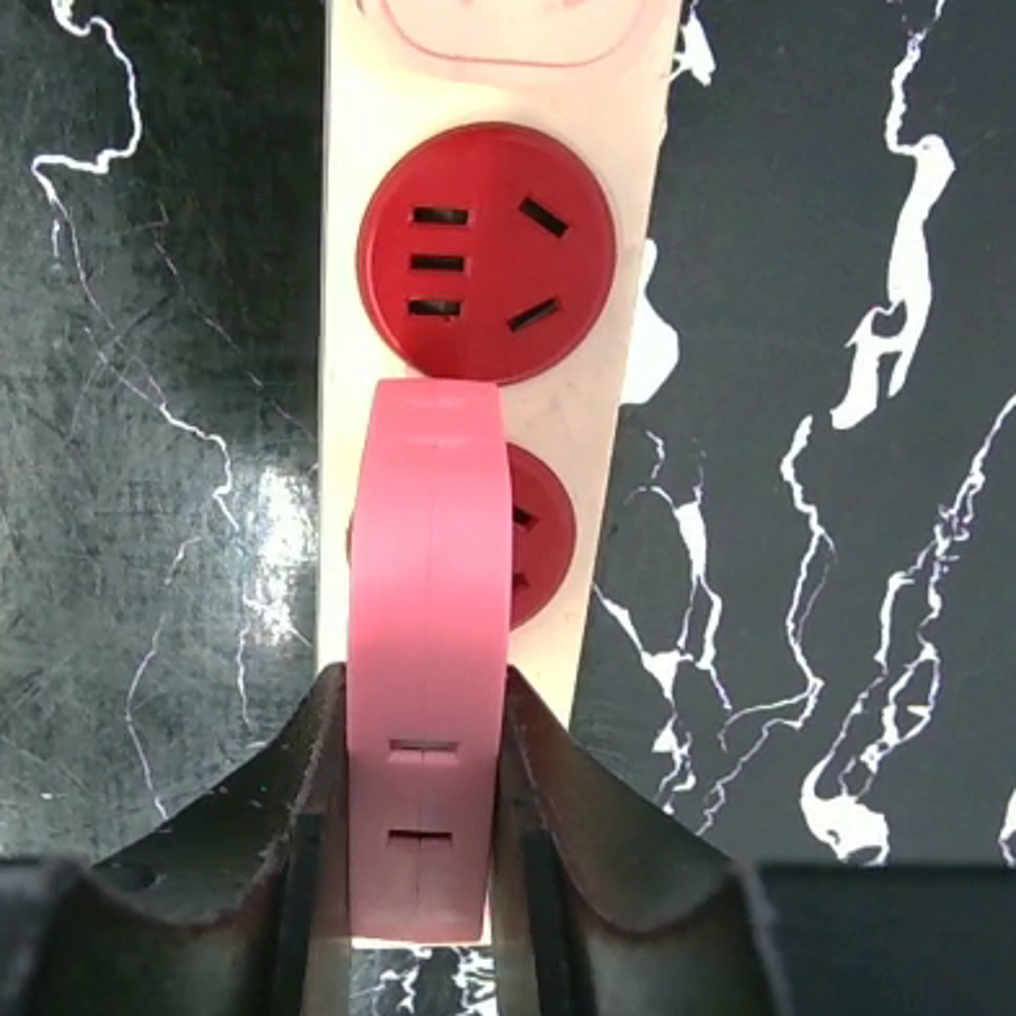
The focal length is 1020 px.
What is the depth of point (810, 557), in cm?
20.6
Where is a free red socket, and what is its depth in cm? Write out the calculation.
Pixel: (487, 239)
Opposite edges: (358, 253), (613, 253)
Apparent size = 613 - 358 = 255 px
Real size ≈ 3.6 cm
Depth = focal length · real size / apparent size = 1020 · 3.6 / 255 = 14.4 cm
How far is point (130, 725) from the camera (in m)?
0.208
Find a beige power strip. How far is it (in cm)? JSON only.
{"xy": [528, 24], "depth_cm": 12.4}
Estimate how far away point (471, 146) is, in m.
0.132
